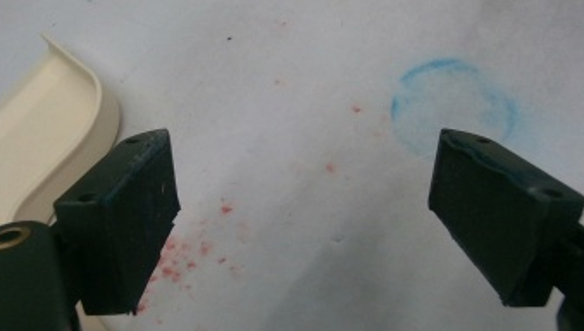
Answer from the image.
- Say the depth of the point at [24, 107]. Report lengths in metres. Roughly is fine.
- 0.21 metres
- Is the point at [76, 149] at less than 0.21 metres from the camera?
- yes
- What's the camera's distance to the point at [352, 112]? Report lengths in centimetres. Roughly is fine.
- 16 centimetres
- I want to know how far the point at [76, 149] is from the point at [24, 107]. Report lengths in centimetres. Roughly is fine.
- 8 centimetres
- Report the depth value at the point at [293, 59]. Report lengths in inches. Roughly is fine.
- 7 inches
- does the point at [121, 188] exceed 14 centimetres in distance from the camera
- no
